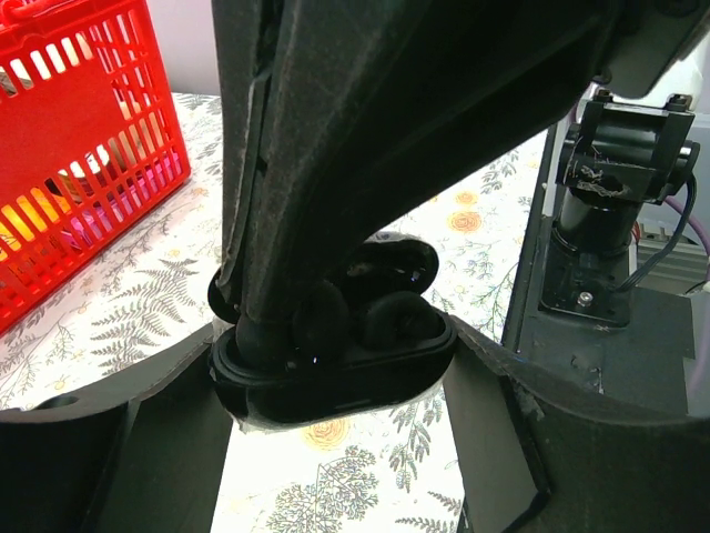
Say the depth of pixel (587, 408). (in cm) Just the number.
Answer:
7.1
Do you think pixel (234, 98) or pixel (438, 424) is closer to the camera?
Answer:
pixel (234, 98)
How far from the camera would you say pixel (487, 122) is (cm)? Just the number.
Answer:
8.4
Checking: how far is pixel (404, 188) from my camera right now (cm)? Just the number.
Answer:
8.7
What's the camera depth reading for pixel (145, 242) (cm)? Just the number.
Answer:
50.8
